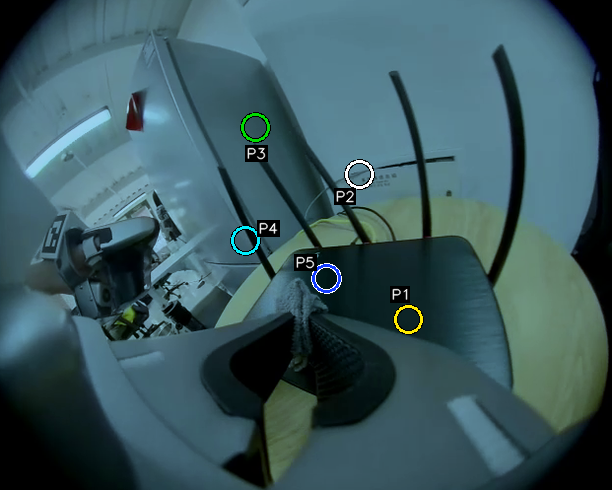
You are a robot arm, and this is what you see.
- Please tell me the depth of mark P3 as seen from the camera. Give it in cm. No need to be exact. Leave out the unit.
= 41
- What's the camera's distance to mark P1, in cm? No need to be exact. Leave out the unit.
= 9
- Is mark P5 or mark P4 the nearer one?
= mark P5
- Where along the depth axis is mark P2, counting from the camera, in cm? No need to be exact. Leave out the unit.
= 39
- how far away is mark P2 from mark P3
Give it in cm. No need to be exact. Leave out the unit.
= 38
